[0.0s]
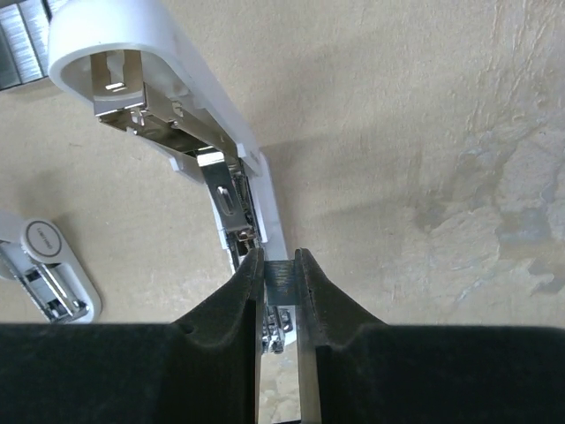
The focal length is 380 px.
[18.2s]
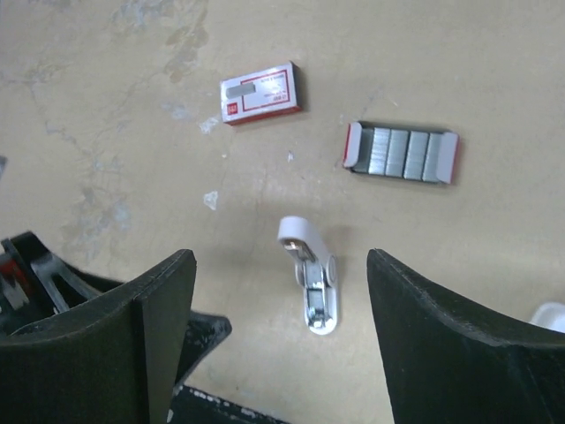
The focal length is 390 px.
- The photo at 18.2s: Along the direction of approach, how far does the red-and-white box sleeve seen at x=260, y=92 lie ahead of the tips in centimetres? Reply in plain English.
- 19.8 cm forward.
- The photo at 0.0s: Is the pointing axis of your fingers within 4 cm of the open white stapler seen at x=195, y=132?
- nope
